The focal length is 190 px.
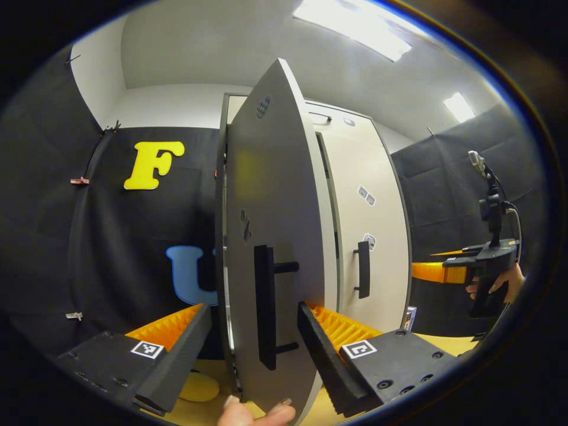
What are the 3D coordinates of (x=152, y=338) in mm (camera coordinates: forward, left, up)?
(65, 71, -83)

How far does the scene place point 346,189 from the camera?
0.455m

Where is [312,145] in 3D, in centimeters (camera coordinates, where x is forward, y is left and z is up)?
(17.6, -3.0, 7.5)

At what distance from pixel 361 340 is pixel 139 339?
4.97 inches

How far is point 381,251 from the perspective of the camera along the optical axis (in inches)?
17.37

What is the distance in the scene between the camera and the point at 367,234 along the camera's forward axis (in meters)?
0.440

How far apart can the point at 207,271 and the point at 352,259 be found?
0.655 meters

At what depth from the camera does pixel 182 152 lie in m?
0.868

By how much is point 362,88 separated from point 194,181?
2021 mm

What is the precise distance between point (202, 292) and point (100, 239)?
571mm

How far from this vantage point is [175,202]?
78.9 centimetres

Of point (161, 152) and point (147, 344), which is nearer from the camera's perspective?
point (147, 344)

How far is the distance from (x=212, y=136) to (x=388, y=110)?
7.069 ft

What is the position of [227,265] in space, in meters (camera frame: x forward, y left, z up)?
(0.356, 0.112, -0.122)

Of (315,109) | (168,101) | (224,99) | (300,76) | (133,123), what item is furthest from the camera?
(300,76)

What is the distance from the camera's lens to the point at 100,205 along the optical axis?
1.896ft

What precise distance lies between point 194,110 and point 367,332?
160.8 centimetres

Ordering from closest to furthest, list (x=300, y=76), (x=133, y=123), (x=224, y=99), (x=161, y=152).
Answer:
(x=224, y=99) < (x=161, y=152) < (x=133, y=123) < (x=300, y=76)

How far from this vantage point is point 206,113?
116.3 centimetres

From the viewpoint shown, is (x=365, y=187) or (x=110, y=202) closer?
(x=365, y=187)

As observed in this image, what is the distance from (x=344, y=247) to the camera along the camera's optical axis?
0.418m

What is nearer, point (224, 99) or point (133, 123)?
point (224, 99)

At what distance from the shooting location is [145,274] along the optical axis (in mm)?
637
